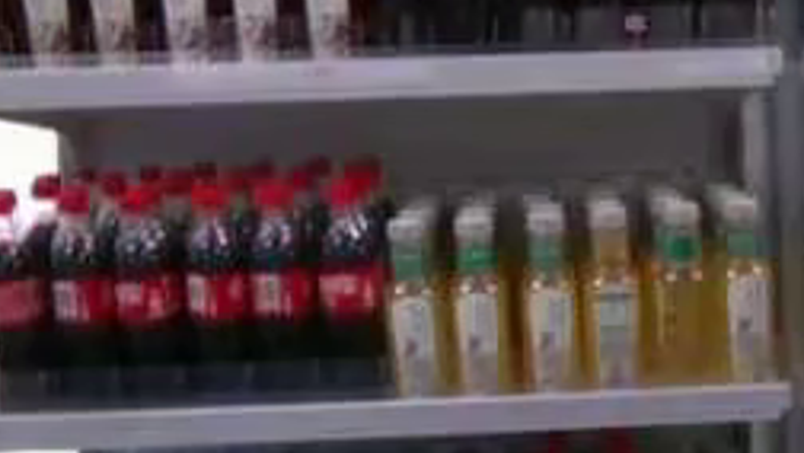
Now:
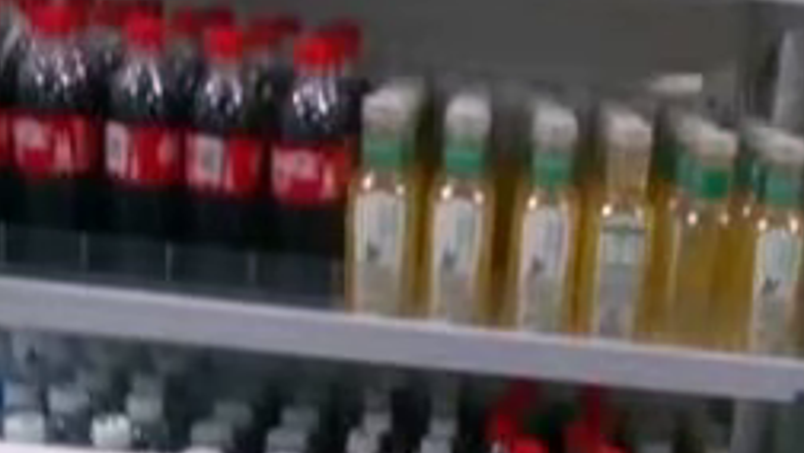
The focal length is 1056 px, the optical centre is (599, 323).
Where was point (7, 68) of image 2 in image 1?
[104, 243]
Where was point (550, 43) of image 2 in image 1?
[541, 144]
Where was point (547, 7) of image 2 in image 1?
[533, 115]
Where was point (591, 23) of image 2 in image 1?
[573, 122]
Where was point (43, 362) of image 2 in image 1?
out of view
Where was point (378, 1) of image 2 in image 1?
[391, 134]
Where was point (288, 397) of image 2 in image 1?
out of view
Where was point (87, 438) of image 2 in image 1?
out of view
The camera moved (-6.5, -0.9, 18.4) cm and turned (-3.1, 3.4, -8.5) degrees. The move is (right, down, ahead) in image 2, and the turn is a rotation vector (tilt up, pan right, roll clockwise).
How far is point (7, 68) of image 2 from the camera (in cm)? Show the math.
Same point in image 1: (104, 243)
Lens distortion: small
With the camera's turn undone = (104, 243) rotated by (3.1, -3.4, 8.5) degrees = (44, 102)
Parallax in x = 44 - 7 = 37 px
Pixels from centre = 44 - 599 = -555 px
Depth = (focal length * move right - pixels from centre * move ahead) / parallax = (1056 * (-6.5) - (-555) * 18.4) / 37 = (-6864 - (-10212)) / 37 = 3348 / 37 = 90.5 cm
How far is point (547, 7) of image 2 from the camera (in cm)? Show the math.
Same point in image 1: (533, 115)
Lens distortion: small
With the camera's turn undone = (533, 115) rotated by (3.1, -3.4, 8.5) degrees = (505, 42)
Parallax in x = 505 - 547 = -42 px
Pixels from centre = 505 - 599 = -94 px
Depth = (focal length * move right - pixels from centre * move ahead) / parallax = (1056 * (-6.5) - (-94) * 18.4) / (-42) = (-6864 - (-1729.6)) / (-42) = -5134.4 / (-42) = 122.2 cm
